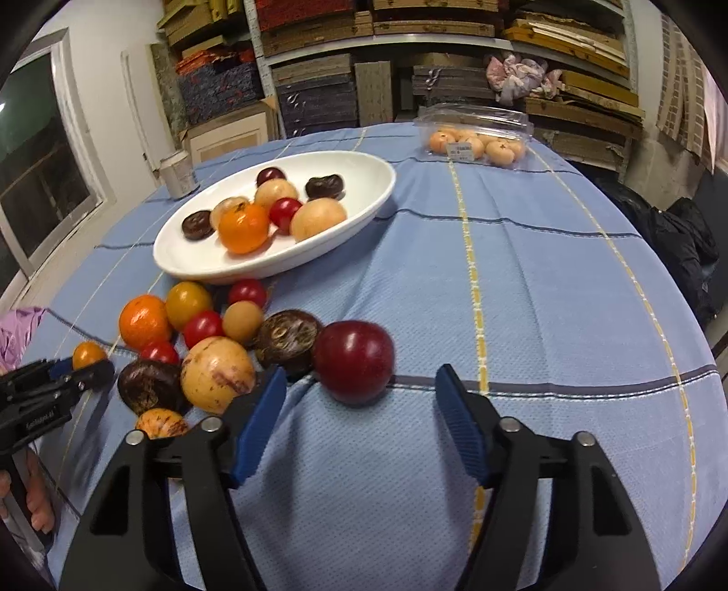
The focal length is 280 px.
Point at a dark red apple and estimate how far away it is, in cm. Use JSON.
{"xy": [352, 352], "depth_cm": 12.1}
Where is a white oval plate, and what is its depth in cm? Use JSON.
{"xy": [370, 177], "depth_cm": 28.1}
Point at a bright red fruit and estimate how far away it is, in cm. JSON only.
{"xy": [205, 325], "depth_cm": 15.6}
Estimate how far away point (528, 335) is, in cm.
14.8
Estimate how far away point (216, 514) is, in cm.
4.1
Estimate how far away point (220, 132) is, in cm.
114.5
